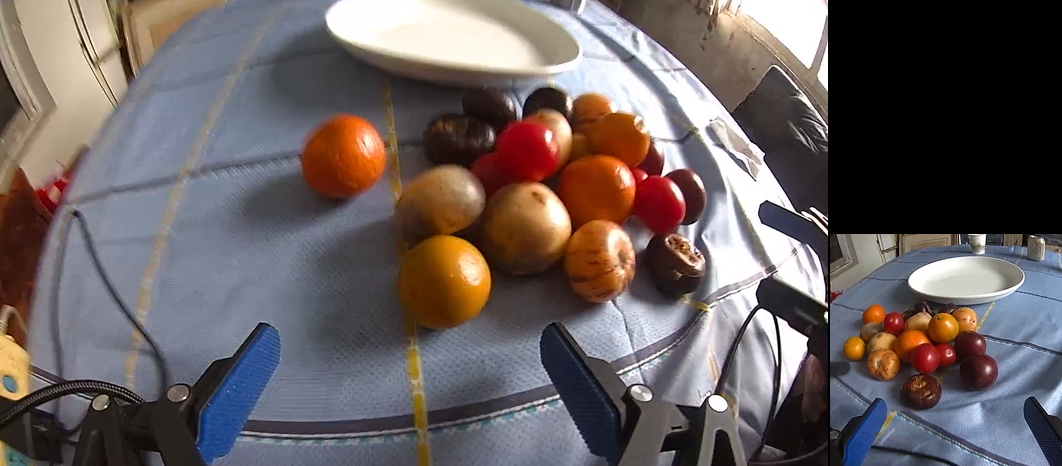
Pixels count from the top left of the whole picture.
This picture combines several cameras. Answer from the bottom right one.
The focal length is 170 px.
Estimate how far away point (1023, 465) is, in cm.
11.1
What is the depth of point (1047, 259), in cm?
50.9
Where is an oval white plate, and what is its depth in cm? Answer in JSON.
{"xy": [966, 279], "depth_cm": 38.3}
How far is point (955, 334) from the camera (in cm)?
19.9
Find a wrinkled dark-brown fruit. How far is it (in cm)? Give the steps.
Pixel: (921, 391)
Edge pixels: (901, 390), (941, 394)
Size in pixels = sqrt((941 - 901)^2 + (394 - 390)^2) = 40 px
Actual size ≈ 4.0 cm
Distance from the camera = focal length * actual size / size in pixels = 170 * 4.0 / 40 = 17.0 cm
